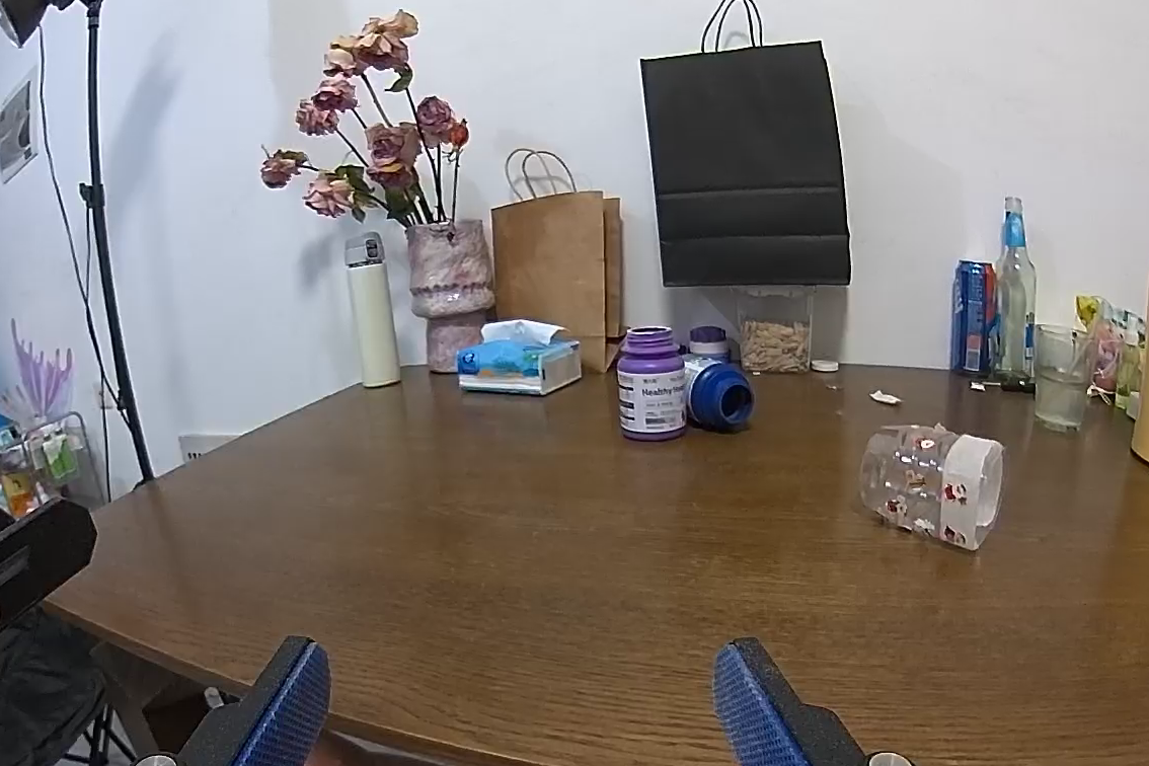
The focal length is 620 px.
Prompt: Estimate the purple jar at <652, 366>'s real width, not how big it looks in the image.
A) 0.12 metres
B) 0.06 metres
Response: B) 0.06 metres

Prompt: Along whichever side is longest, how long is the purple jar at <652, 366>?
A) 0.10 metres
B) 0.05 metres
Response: A) 0.10 metres

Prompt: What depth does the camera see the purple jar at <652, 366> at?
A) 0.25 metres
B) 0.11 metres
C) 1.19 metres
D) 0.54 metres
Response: D) 0.54 metres

